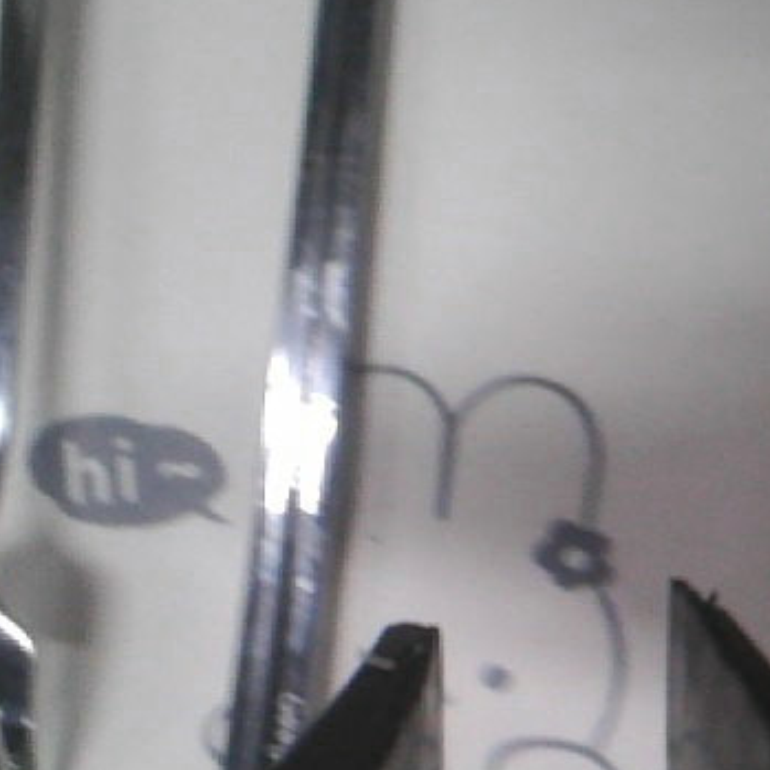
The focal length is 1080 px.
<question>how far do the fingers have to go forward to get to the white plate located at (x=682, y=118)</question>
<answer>57 mm</answer>
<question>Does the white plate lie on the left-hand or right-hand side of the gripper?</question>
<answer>Right</answer>
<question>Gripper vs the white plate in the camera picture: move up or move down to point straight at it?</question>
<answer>Up</answer>
